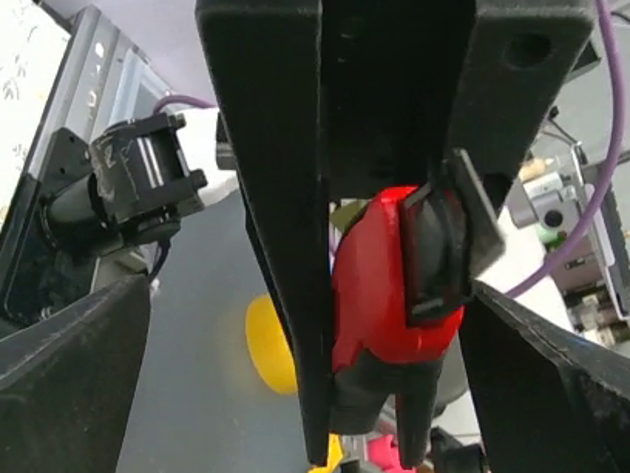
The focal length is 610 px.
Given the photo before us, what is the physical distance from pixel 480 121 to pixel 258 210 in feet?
0.16

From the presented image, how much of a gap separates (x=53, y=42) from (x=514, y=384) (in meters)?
0.61

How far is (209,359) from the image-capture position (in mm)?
626

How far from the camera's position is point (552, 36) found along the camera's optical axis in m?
0.10

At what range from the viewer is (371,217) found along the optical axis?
0.10 meters

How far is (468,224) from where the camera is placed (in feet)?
0.26

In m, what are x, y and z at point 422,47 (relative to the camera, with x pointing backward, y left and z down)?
(-0.120, -0.021, -0.038)

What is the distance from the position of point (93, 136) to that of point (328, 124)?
0.51 m

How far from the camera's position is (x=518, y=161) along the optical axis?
0.12 metres

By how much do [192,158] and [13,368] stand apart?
357 mm

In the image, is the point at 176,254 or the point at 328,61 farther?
the point at 176,254

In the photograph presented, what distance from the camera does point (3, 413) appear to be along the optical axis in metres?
0.08

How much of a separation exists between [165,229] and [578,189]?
22.58 inches

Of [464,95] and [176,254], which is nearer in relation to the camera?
[464,95]

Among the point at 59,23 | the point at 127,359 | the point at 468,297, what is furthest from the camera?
the point at 59,23

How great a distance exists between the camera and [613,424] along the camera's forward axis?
73mm

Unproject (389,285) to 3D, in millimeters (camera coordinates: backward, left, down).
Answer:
(-92, -11, 7)

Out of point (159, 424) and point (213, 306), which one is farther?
point (213, 306)

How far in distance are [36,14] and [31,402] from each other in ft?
1.97

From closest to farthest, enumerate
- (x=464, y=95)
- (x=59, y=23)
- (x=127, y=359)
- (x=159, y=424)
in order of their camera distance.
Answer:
(x=464, y=95) < (x=127, y=359) < (x=159, y=424) < (x=59, y=23)

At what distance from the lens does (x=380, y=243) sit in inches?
3.73

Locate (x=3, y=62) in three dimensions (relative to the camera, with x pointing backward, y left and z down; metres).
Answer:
(-0.523, 0.275, -0.153)

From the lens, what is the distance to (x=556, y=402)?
0.09m
